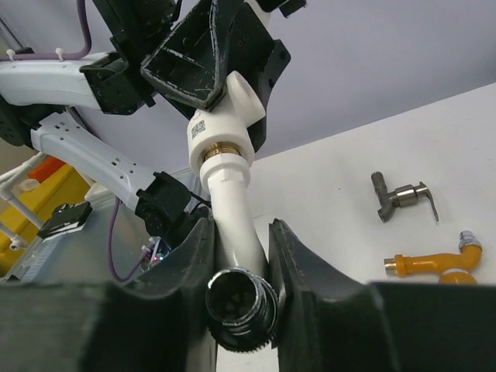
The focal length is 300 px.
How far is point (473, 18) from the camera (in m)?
0.626
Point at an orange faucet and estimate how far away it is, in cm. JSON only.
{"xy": [453, 267], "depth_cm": 34.1}
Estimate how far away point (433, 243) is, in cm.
39.8
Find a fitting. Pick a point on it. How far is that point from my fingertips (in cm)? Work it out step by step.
Where the fingertips would meet: at (246, 225), depth: about 14.9 cm
Fitting: at (240, 298), depth: about 9.1 cm
Ahead = object depth - fingertip depth = 9.1 - 14.9 = -5.8 cm
Right of the fingertips: about -0.1 cm
Down from the fingertips: about 1.5 cm
Total distance = sqrt(ahead^2 + right^2 + down^2) = sqrt((-5.8)^2 + (-0.1)^2 + 1.5^2) = 6.0 cm
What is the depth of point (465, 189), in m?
0.445
